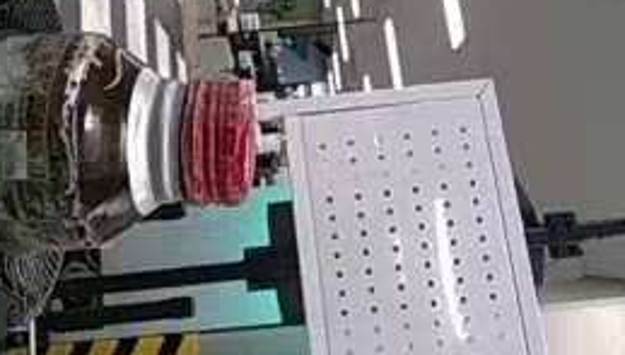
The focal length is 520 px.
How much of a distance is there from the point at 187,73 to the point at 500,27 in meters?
4.030

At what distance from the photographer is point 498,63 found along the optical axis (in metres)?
3.601

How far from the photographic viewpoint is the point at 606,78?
8.287ft

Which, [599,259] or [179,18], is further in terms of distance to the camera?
[179,18]

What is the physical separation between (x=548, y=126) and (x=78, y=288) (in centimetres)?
263.7

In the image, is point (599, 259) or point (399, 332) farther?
point (599, 259)

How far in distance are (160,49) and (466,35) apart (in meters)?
2.965

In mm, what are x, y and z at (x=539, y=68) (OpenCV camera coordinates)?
(1280, -626, 3108)

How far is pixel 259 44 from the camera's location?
9.459 metres

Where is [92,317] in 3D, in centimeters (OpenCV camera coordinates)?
(-69.8, 44.6, 161.8)

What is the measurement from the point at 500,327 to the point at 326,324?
143 millimetres

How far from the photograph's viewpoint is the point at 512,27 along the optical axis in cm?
335.4

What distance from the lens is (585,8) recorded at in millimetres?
2619

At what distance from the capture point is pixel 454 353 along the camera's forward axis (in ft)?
1.500

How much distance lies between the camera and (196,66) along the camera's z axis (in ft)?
21.586

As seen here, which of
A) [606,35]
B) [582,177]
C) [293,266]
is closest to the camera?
[293,266]

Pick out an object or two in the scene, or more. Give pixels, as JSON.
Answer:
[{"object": "red-capped bottle", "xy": [100, 138]}]

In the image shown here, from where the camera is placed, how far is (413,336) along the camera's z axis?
0.457m
